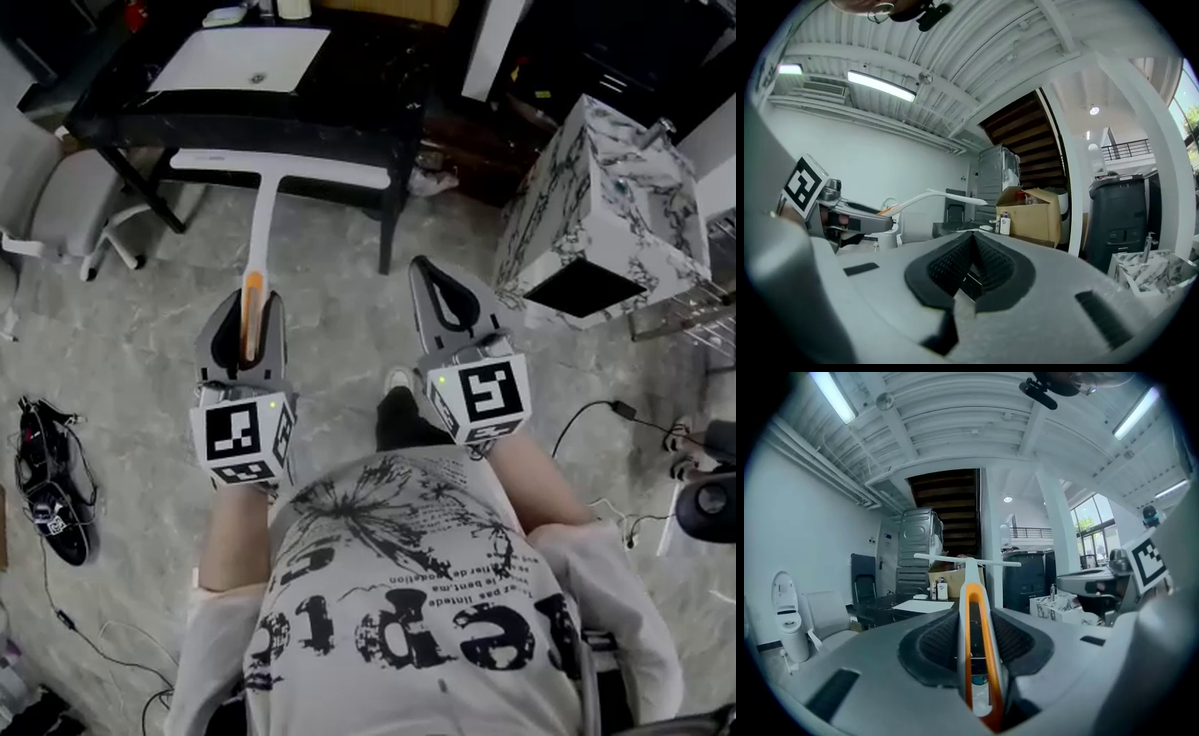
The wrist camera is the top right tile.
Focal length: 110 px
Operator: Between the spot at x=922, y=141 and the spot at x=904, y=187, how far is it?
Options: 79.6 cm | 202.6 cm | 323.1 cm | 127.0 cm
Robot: 127.0 cm
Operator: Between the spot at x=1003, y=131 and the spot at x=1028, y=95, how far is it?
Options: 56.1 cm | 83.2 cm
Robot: 83.2 cm
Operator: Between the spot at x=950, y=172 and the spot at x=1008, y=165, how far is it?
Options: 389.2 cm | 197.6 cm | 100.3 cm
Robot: 197.6 cm
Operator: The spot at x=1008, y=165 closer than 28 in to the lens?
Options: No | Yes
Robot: No
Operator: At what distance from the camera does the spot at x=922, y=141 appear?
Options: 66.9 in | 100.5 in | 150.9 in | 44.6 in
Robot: 100.5 in
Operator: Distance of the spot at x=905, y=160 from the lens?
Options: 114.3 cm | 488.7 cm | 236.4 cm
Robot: 236.4 cm
